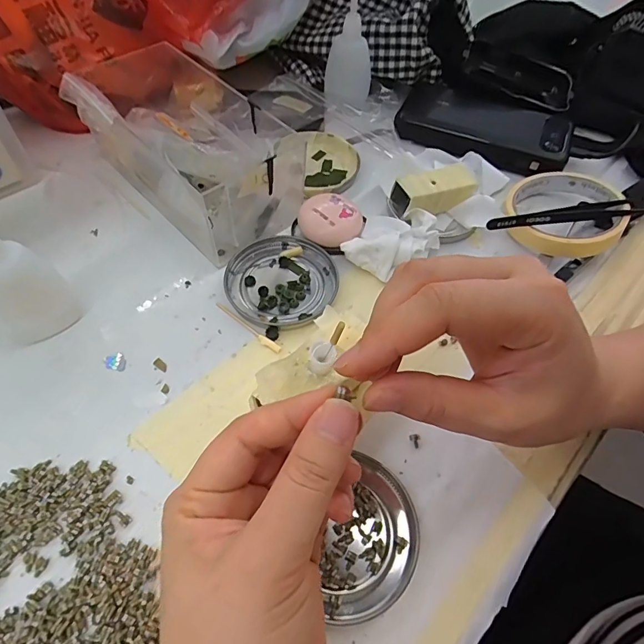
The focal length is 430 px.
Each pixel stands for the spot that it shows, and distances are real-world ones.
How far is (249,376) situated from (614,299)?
0.27 metres

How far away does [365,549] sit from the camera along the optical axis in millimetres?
223

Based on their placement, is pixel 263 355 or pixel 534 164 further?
pixel 534 164

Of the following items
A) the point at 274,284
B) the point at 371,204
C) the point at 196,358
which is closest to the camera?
the point at 196,358

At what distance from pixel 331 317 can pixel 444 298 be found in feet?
0.40

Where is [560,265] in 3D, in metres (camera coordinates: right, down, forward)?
(0.186, -0.044, 0.340)

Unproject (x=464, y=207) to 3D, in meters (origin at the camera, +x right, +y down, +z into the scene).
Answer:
(0.115, -0.092, 0.351)

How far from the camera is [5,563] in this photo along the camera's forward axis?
0.700 ft

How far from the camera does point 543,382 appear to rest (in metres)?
0.17

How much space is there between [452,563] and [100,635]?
0.17m

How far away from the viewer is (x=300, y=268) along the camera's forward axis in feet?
1.07

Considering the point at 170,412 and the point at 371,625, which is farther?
the point at 170,412

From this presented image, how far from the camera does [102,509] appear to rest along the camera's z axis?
0.23 m

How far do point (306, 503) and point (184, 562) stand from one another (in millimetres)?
48

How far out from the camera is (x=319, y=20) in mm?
439

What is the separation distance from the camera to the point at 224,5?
1.167 ft

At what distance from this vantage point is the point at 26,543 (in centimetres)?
21.9

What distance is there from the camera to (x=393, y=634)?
8.17 inches

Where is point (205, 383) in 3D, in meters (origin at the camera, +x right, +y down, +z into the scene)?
(-0.073, 0.039, 0.273)

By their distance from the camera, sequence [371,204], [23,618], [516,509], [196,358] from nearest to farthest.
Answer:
1. [23,618]
2. [516,509]
3. [196,358]
4. [371,204]

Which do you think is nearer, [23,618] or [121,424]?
[23,618]

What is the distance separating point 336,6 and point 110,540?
0.49m

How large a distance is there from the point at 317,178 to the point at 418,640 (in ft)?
1.08
